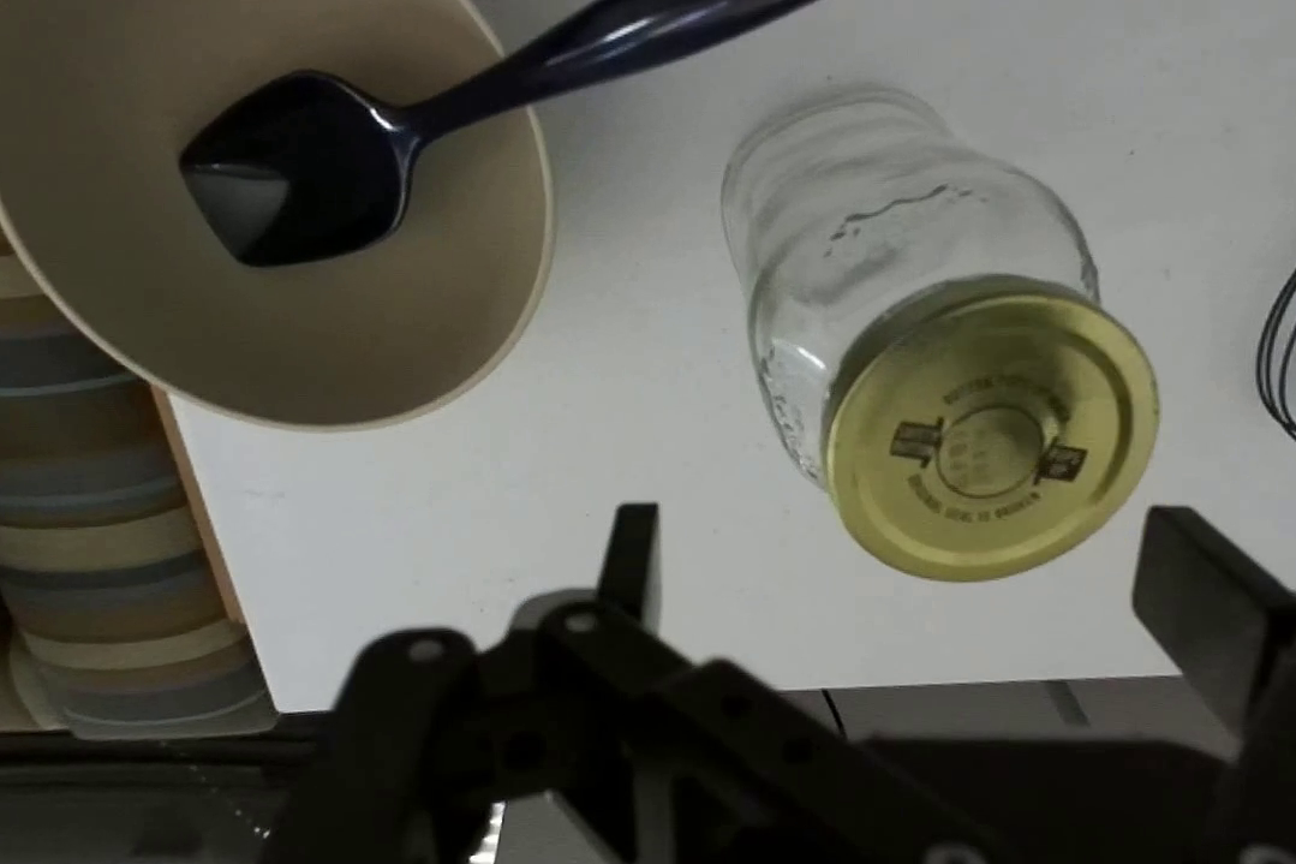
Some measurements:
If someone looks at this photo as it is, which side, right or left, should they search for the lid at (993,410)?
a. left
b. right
b. right
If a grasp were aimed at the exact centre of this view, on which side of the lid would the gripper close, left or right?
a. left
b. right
a. left
